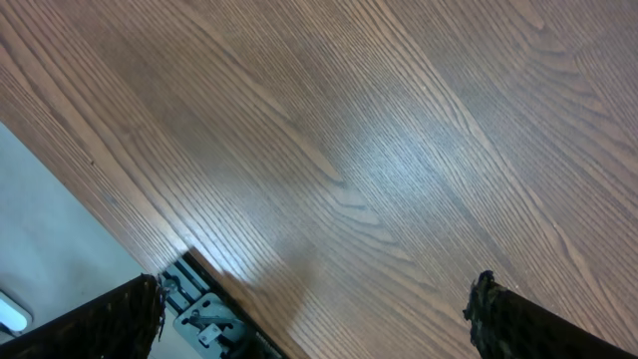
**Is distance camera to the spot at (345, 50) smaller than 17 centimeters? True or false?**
False.

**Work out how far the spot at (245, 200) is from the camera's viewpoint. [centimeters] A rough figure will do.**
~39 centimeters.

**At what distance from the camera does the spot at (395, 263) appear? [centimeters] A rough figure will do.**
~40 centimeters.

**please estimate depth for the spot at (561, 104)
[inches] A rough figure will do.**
~15 inches.

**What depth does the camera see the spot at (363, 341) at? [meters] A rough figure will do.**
~0.42 meters.

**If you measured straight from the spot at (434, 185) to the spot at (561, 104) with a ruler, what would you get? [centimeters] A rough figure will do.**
~17 centimeters.

